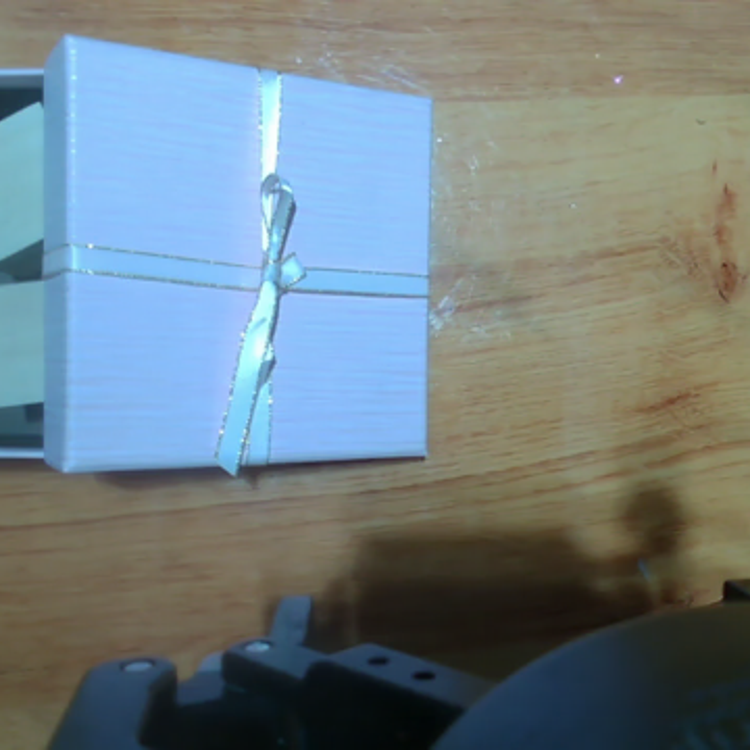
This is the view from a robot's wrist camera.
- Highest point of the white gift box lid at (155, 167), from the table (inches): 4.0
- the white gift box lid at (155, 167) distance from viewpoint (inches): 13.3
